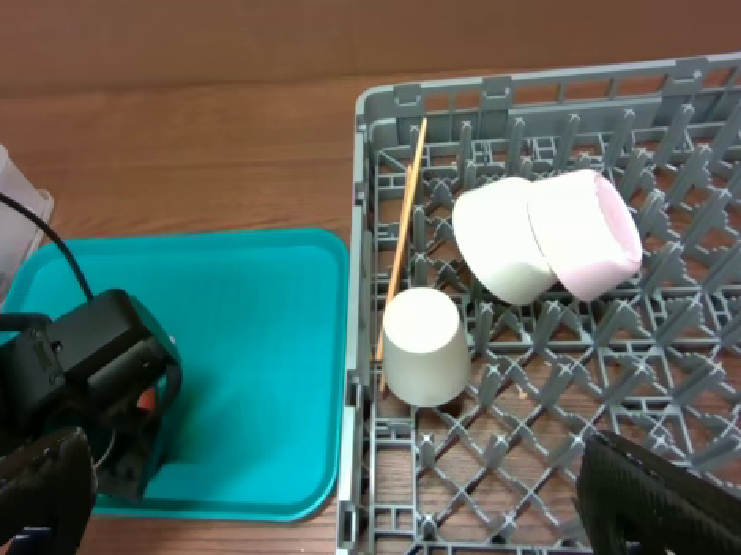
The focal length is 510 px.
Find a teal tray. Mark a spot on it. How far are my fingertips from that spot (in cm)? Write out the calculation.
Where the fingertips would meet: pixel (333, 457), depth ≈ 9.5 cm
Teal tray: pixel (242, 289), depth ≈ 57.2 cm
Forward = object depth − fingertip depth = 57.2 − 9.5 = 47.7 cm
Right of the fingertips ≈ -10.3 cm
Down from the fingertips ≈ -1.2 cm
Distance = √(forward² + right² + down²) = √(47.7² + (-10.3)² + (-1.2)²) = 48.8 cm
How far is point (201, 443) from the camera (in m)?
0.49
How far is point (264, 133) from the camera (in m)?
0.70
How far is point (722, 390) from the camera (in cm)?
42.6
